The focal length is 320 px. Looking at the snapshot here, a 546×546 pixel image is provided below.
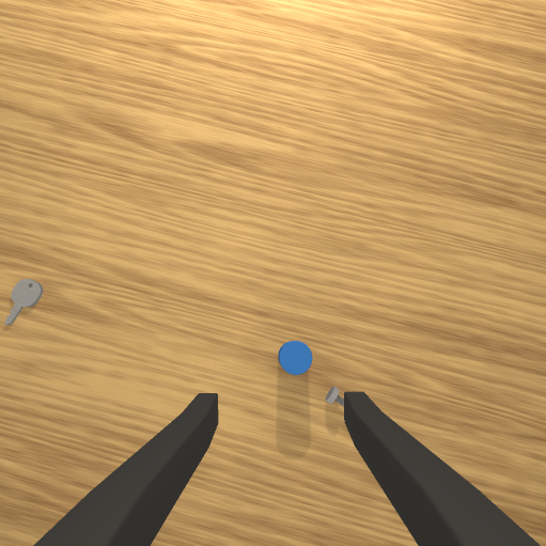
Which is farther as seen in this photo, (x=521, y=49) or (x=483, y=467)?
(x=521, y=49)

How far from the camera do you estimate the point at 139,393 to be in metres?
0.28

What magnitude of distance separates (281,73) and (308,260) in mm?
215

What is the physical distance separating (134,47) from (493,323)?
473 millimetres

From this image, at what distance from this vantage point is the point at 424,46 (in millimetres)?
363

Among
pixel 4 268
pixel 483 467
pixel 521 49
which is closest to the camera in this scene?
pixel 483 467

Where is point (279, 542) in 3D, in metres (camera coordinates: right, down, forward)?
(0.005, 0.220, 0.254)

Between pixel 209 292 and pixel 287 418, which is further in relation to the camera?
pixel 209 292

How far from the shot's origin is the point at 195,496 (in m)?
0.26

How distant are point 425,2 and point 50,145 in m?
0.45

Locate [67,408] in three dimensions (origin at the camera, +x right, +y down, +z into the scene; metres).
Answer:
(-0.178, 0.118, 0.274)

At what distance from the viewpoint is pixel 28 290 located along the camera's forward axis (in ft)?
0.96

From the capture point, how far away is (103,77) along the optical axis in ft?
1.14

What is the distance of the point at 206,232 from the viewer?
31.1 cm

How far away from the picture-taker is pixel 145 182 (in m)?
0.32

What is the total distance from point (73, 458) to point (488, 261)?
1.373ft

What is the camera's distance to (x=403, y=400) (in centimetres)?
27.9
